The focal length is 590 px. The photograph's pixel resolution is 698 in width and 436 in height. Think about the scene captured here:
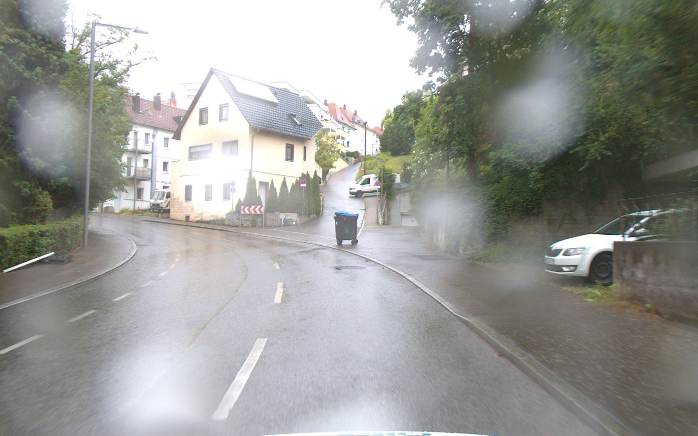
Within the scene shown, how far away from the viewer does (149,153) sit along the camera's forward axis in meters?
58.2

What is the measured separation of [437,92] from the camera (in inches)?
771

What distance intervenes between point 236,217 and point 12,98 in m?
26.7

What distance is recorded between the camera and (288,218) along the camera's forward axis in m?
42.0

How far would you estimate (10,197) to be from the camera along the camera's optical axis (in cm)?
1916

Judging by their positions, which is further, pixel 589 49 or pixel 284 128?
pixel 284 128

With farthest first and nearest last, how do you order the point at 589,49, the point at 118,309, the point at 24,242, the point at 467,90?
the point at 467,90 > the point at 24,242 > the point at 118,309 > the point at 589,49

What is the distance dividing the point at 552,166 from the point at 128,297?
1325 cm

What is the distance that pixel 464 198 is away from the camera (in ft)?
63.3

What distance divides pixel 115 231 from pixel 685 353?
3080 cm

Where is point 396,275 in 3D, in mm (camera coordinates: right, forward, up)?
(1047, 14811, -1457)

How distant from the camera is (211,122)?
47304mm

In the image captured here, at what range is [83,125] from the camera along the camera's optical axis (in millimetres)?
23961

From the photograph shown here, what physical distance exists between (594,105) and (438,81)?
42.9ft

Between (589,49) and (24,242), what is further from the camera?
(24,242)

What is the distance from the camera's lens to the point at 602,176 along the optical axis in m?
18.3

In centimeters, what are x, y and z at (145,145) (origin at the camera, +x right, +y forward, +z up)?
(-2127, 5975, 673)

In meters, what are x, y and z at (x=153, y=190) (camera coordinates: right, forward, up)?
(-20.68, 60.38, 2.36)

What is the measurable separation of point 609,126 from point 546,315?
903cm

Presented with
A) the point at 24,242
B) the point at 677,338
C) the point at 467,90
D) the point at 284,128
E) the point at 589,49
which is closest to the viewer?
the point at 589,49

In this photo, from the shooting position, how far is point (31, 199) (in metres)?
17.5

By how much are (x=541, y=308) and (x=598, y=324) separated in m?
1.50

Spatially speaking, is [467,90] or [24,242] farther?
[467,90]
